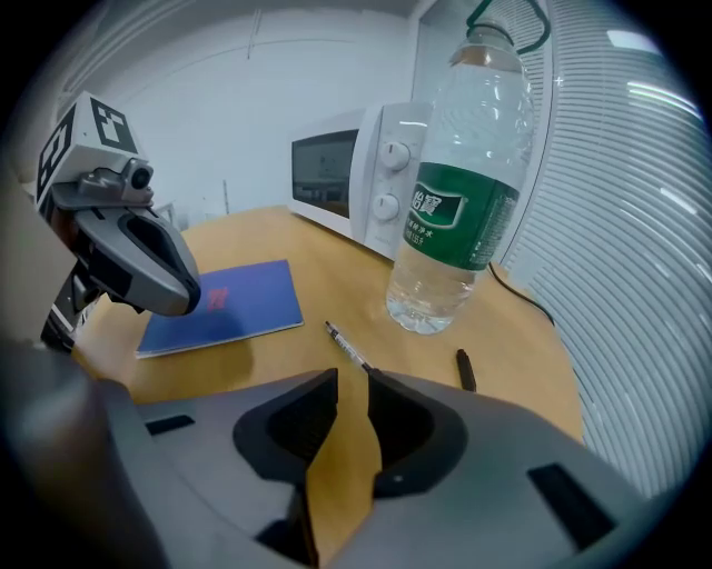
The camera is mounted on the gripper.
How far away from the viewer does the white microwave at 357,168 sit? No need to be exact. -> 0.24 m.
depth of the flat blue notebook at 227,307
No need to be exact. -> 0.18 m.
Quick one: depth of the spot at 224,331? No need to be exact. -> 0.15 m.
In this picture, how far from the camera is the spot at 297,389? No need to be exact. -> 0.08 m.
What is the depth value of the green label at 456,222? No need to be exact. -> 0.11 m.
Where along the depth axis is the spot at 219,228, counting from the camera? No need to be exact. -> 0.40 m.
